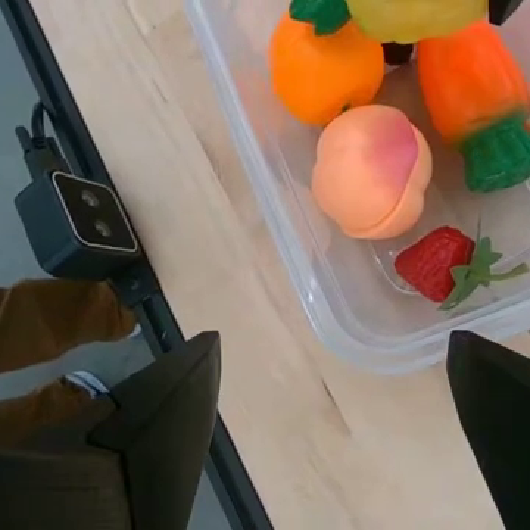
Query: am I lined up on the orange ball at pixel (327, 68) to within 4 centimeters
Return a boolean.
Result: false
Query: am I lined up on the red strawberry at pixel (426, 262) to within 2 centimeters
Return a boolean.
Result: false
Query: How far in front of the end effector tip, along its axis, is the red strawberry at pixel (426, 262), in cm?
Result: 9.4 centimeters more.
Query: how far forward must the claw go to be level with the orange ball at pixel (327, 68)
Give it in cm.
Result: I'd say 12.0 centimeters.
